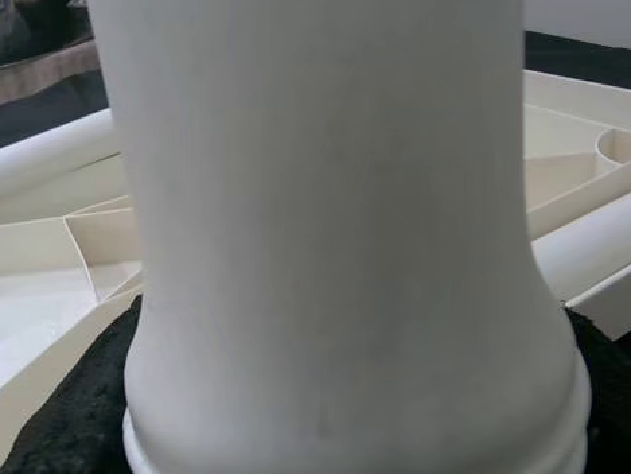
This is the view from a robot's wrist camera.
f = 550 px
camera range to the spot at pixel (482, 278) = 0.060 m
Euclidean the spot at pixel (54, 302)–the spot at pixel (482, 278) = 0.264 m
more distant: the spot at pixel (23, 438) or the spot at pixel (27, 345) = The spot at pixel (27, 345)
the spot at pixel (110, 72) depth (from camera) = 0.061 m
dist the spot at pixel (86, 144) to the spot at pixel (23, 438) = 0.329 m
the spot at pixel (27, 345) → the spot at pixel (110, 72) length = 0.228 m
camera depth of the spot at pixel (54, 302) = 0.274 m
